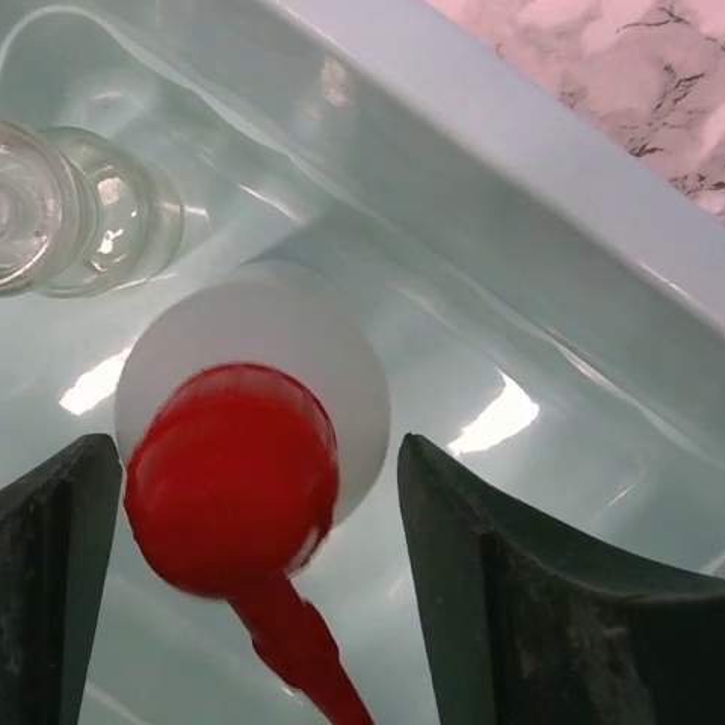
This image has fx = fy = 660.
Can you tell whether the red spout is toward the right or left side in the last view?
left
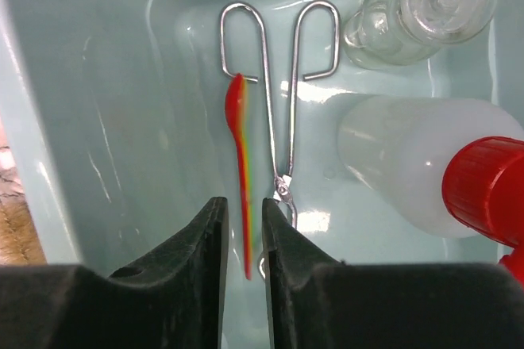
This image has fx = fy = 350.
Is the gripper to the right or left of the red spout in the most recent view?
left
